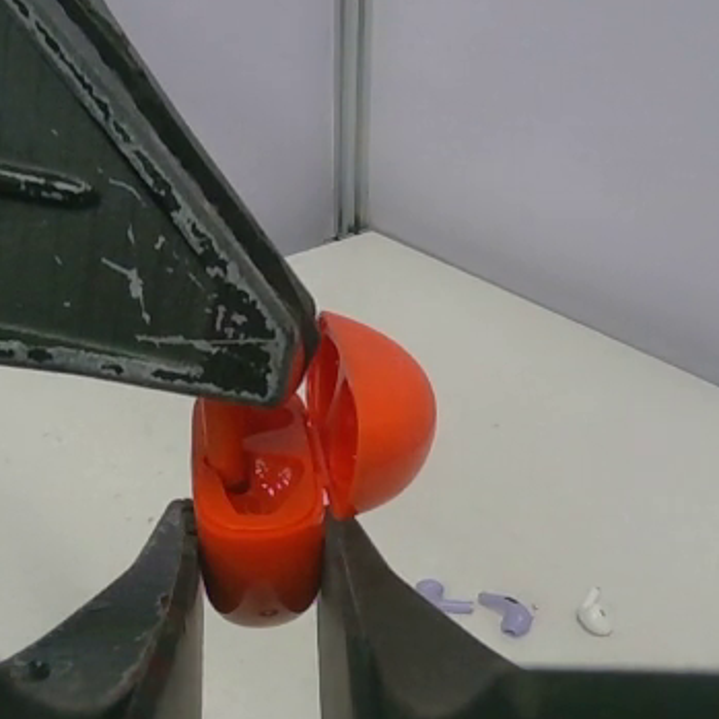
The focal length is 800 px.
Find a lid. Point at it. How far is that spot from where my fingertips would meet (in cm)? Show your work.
Where the fingertips would meet: pixel (267, 523), depth: about 14.9 cm
Lid: pixel (369, 392), depth: about 12.2 cm
Forward = object depth - fingertip depth = 12.2 - 14.9 = -2.7 cm
Right of the fingertips: about 1.6 cm
Down from the fingertips: about -2.3 cm
Total distance = sqrt(forward^2 + right^2 + down^2) = sqrt((-2.7)^2 + 1.6^2 + (-2.3)^2) = 3.9 cm
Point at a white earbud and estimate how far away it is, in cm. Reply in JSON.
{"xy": [594, 619], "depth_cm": 42.4}
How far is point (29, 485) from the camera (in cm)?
54.8
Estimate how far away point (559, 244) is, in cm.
72.2
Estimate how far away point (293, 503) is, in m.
0.123
